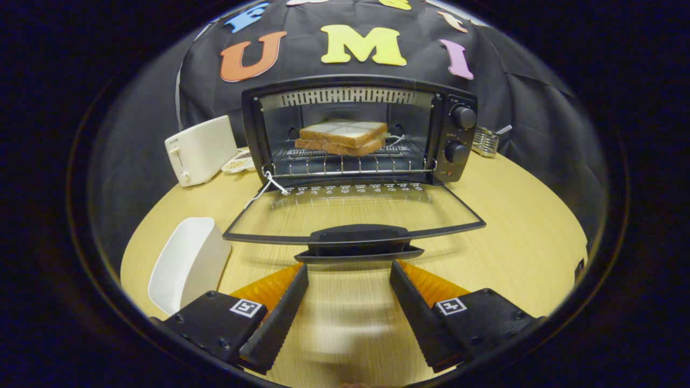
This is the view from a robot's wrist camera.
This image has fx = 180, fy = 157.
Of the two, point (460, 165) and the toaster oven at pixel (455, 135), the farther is point (460, 165).
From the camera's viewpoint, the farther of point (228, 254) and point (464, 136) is point (464, 136).
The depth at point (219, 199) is 26 cm.
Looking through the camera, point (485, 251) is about 14 cm away.
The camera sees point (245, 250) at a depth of 17 cm.
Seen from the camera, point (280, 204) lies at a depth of 25 cm.
